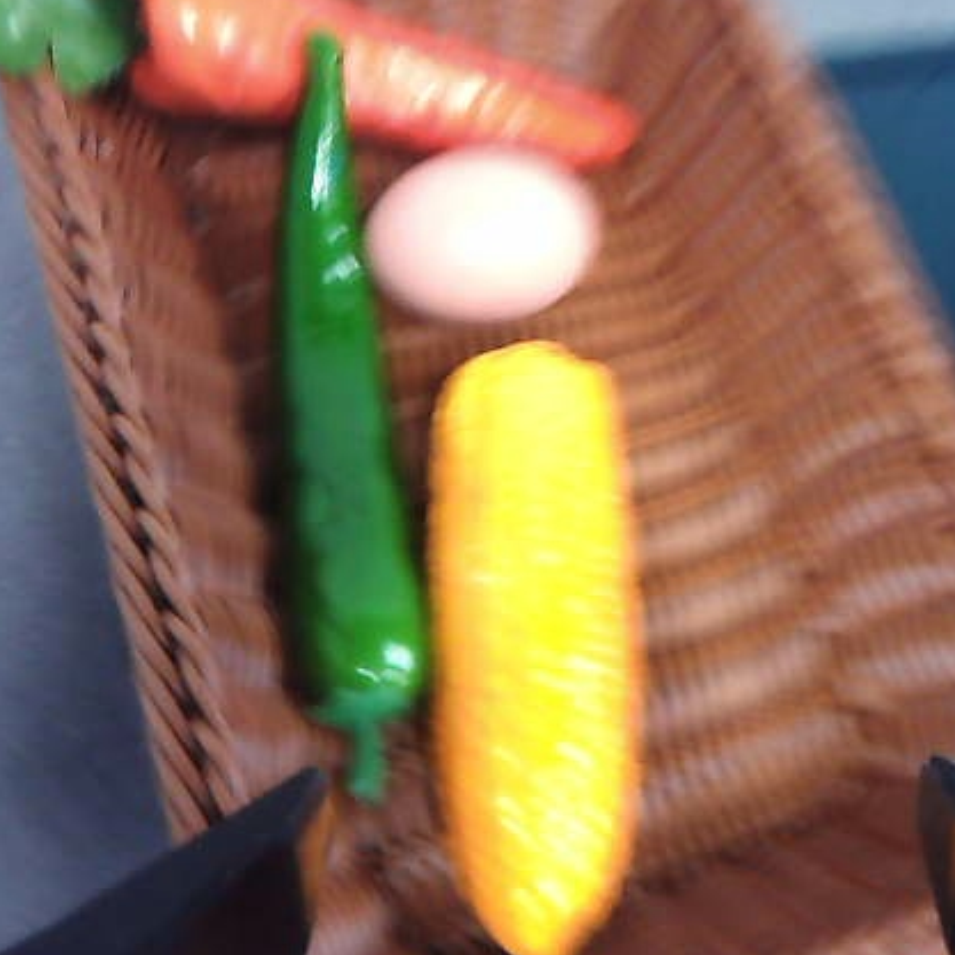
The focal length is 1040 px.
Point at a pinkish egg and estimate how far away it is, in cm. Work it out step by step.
Pixel: (482, 232)
Edges: (483, 147), (483, 321)
Size in pixels = 321 - 147 = 174 px
Physical size: about 4.6 cm
Distance from the camera = focal length * physical size / size in pixels = 1040 * 4.6 / 174 = 27.5 cm
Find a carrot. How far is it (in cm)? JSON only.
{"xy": [381, 74], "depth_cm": 27.7}
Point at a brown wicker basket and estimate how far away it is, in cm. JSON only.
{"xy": [841, 566], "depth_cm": 28.5}
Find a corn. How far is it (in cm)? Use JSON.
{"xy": [530, 633], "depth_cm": 23.0}
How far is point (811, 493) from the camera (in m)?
0.291
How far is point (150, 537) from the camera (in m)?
0.206
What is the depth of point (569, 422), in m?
0.247
